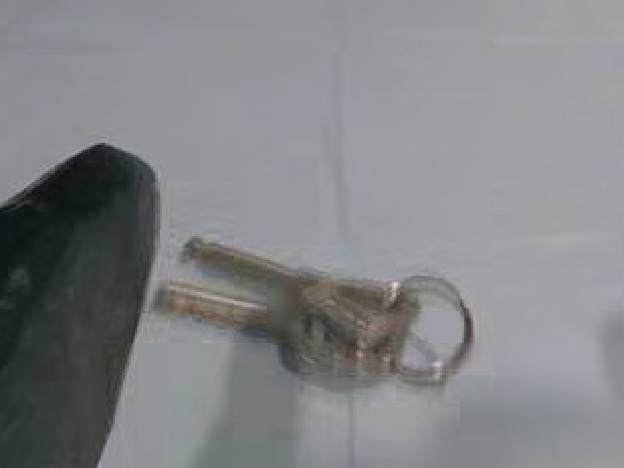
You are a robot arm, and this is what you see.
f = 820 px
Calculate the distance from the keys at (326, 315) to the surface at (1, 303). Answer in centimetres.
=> Around 12.5 centimeters.
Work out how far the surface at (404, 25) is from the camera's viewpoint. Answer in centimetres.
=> Around 31.0 centimeters.
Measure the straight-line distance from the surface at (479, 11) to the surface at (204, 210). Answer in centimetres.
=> Around 17.1 centimeters.
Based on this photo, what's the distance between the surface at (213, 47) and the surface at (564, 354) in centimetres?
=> Around 16.1 centimeters.
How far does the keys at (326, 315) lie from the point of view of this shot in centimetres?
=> Around 18.9 centimeters.
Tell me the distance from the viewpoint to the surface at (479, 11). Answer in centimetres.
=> Around 32.7 centimeters.
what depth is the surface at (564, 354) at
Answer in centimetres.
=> Around 18.7 centimeters.
